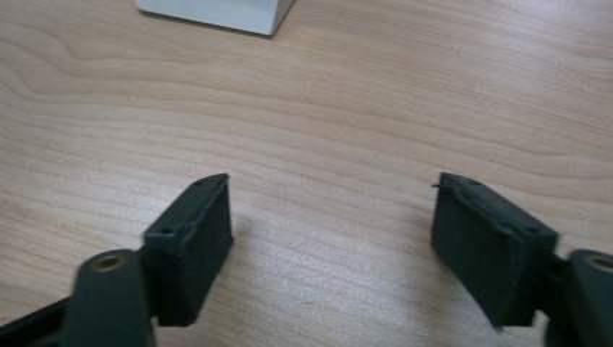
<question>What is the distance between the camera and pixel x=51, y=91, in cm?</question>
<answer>~14.4 cm</answer>
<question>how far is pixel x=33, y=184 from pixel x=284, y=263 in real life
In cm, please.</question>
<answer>~10.3 cm</answer>
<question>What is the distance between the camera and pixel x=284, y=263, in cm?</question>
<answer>~10.5 cm</answer>
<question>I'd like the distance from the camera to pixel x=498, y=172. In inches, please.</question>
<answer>~4.7 in</answer>
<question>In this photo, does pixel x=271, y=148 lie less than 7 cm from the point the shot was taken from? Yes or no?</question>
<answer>No</answer>
